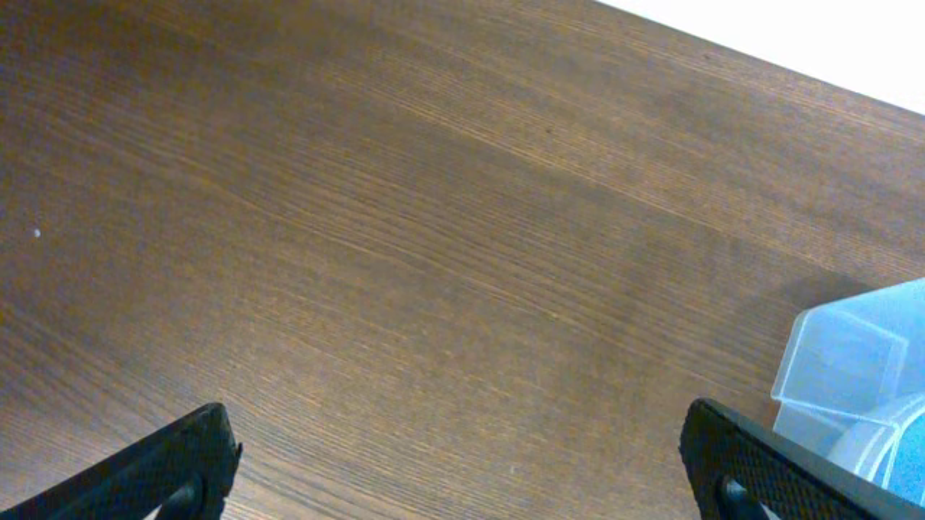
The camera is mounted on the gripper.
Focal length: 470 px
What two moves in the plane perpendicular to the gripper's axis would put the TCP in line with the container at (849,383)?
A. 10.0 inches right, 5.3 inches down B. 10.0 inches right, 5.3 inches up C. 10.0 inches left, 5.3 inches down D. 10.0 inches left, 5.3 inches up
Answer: A
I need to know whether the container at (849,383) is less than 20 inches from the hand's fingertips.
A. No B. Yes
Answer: B
